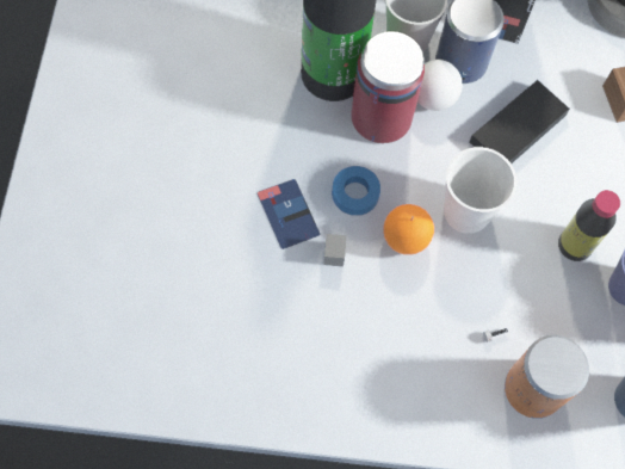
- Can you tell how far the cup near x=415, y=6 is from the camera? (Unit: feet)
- Around 4.3 ft.
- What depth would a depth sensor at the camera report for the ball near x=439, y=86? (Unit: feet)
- Around 4.1 ft.
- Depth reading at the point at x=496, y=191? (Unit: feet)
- 3.9 ft or so.
